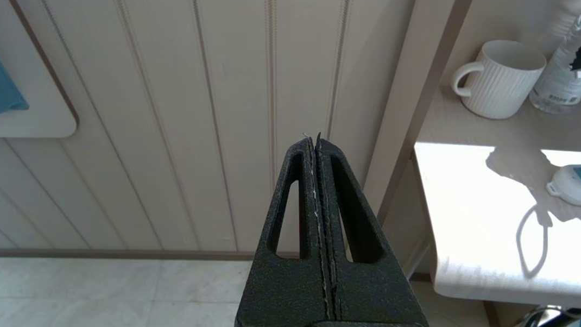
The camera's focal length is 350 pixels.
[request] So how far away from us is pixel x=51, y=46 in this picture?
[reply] ~59.0cm
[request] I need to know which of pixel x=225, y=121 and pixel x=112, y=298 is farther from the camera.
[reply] pixel x=112, y=298
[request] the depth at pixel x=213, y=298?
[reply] ~104.1cm
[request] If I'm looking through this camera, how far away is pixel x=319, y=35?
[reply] ~58.3cm
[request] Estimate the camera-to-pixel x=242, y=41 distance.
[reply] ~59.0cm
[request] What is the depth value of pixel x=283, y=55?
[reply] ~61.0cm
